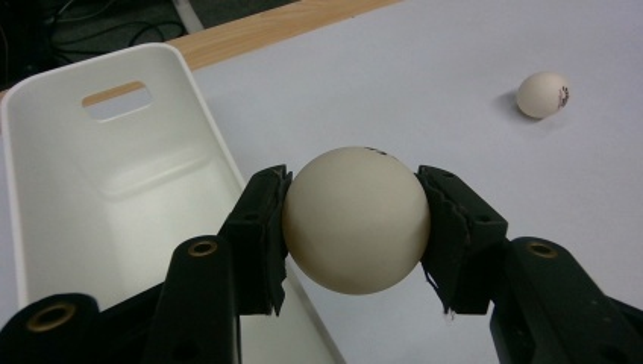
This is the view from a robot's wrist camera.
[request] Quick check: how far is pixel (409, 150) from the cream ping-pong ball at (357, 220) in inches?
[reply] 8.6
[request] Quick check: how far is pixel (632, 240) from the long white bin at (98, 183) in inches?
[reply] 15.6
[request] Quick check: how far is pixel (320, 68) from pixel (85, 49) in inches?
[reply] 60.2
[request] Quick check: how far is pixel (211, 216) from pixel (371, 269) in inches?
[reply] 7.5
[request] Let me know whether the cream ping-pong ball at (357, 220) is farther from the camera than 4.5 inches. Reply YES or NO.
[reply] NO.
